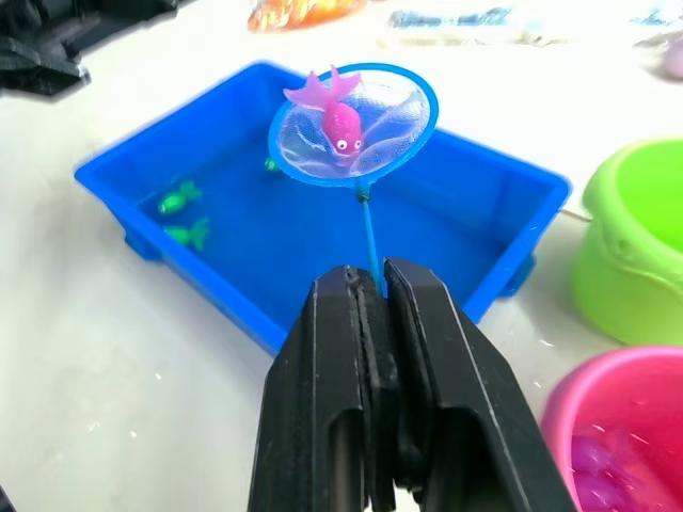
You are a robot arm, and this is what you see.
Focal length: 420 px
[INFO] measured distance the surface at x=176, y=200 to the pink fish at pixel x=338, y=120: 212 mm.
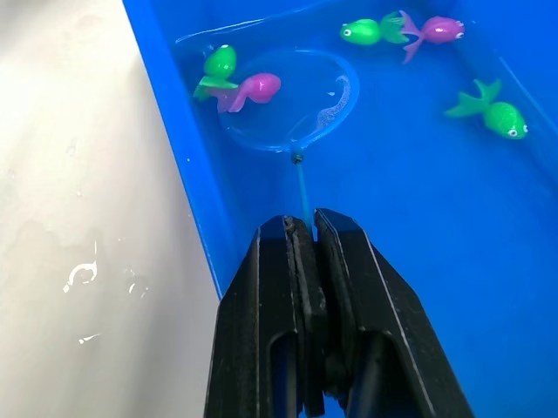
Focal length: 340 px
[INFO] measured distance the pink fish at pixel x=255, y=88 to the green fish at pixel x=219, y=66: 26 mm.
